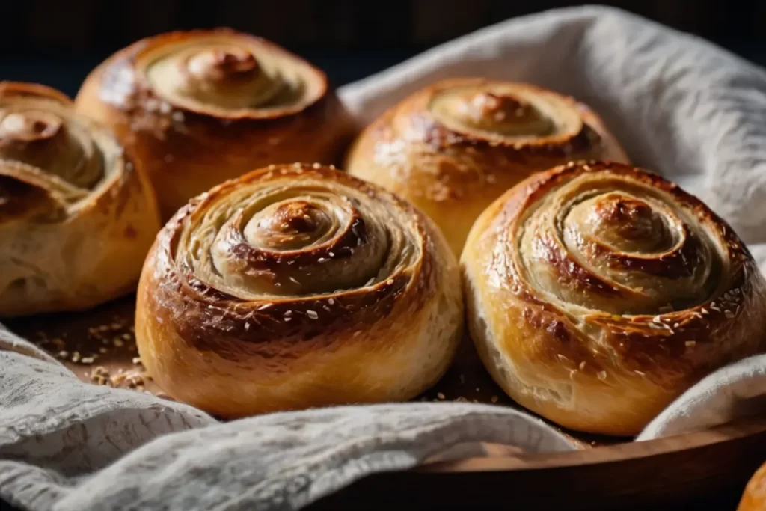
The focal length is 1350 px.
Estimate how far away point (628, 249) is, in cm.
41.5
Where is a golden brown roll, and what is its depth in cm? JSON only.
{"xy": [296, 295], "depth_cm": 40.8}
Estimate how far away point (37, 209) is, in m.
0.451
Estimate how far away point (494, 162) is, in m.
0.485
